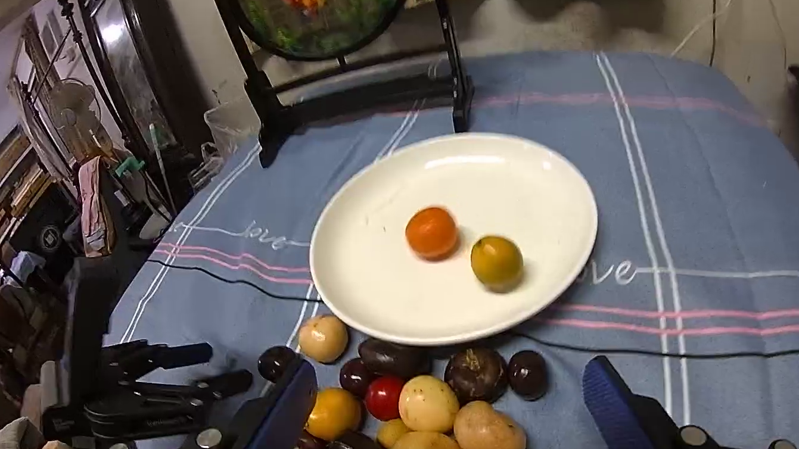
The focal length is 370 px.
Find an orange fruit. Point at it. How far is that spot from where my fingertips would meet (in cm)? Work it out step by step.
Where the fingertips would meet: pixel (456, 363), depth ≈ 12.9 cm
Orange fruit: pixel (432, 229), depth ≈ 30.0 cm
Ahead = object depth − fingertip depth = 30.0 − 12.9 = 17.1 cm
Right of the fingertips ≈ -1.8 cm
Down from the fingertips ≈ -6.3 cm
Distance = √(ahead² + right² + down²) = √(17.1² + (-1.8)² + (-6.3)²) = 18.3 cm
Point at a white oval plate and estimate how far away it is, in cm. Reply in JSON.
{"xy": [515, 189], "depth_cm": 35.8}
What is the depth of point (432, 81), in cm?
49.5
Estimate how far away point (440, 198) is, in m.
0.375
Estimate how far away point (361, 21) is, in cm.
43.0
